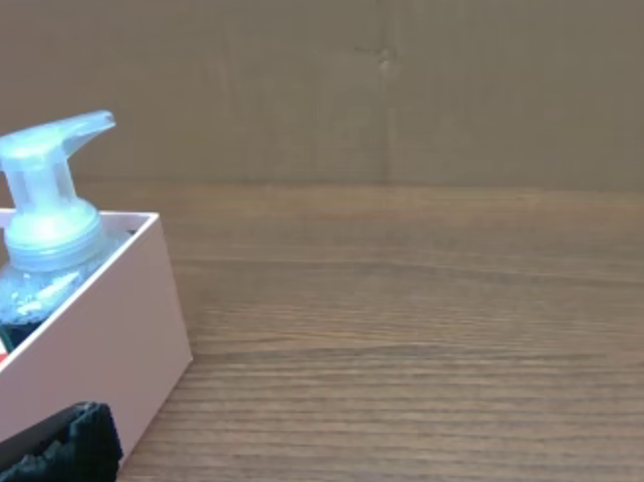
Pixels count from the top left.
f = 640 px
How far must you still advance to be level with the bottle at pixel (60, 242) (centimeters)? 19.0
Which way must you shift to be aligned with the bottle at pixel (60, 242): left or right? left
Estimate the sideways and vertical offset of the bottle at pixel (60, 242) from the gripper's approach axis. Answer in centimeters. left 16.6; down 6.7
